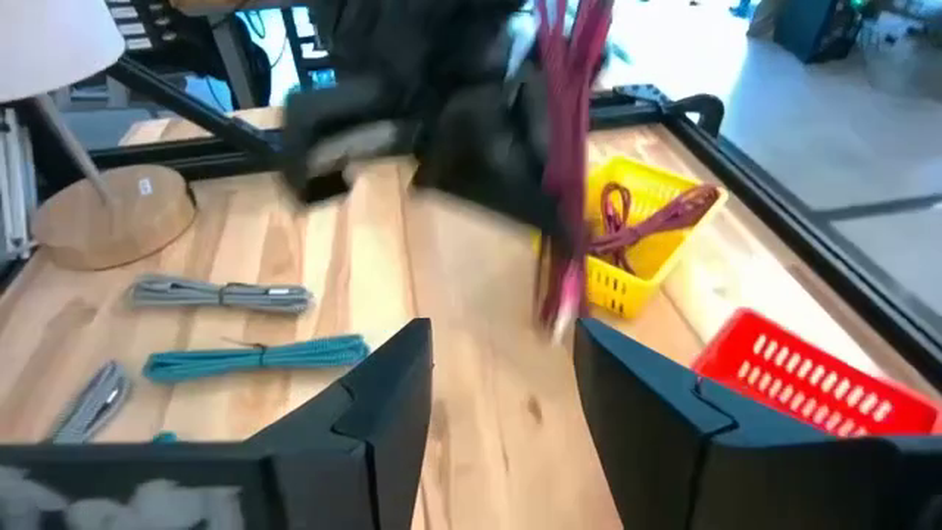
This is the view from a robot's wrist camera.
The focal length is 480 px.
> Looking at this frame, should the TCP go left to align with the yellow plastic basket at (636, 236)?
no
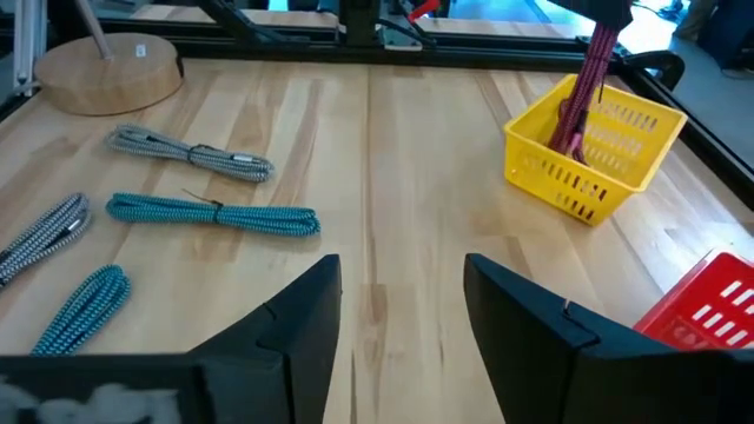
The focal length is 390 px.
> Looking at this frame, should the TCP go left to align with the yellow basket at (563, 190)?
no
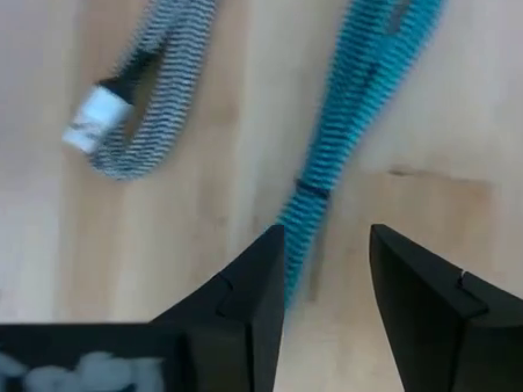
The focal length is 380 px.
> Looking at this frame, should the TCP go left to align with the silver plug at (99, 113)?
yes
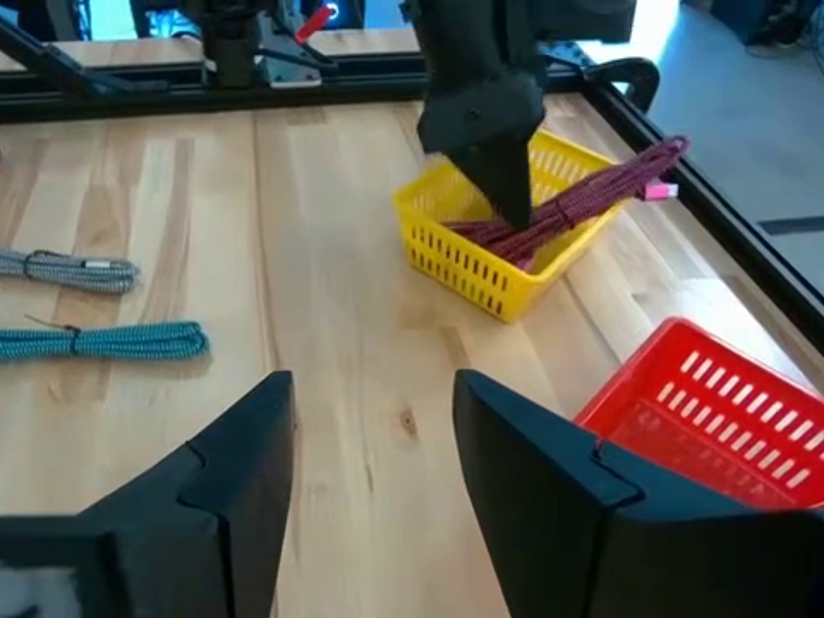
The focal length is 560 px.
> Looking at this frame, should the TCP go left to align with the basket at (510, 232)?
no
